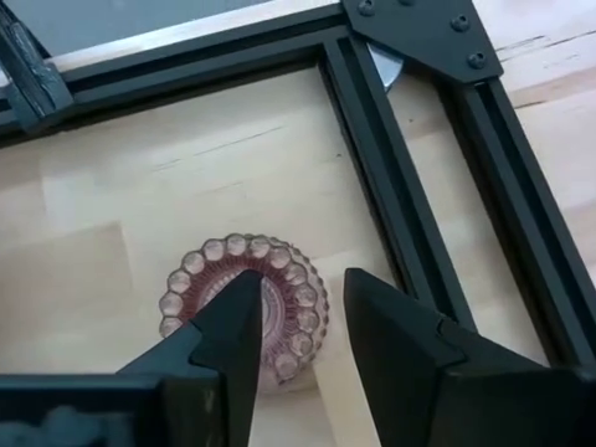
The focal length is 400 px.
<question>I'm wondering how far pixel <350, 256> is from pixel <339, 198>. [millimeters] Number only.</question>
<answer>35</answer>
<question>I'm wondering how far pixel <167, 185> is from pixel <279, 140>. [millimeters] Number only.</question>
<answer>70</answer>
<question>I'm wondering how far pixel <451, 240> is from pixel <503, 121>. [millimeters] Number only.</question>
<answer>75</answer>
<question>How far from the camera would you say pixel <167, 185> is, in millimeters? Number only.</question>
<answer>224</answer>
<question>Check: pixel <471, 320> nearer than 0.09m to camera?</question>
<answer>no</answer>
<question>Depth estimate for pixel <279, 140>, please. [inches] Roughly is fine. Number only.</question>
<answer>9</answer>
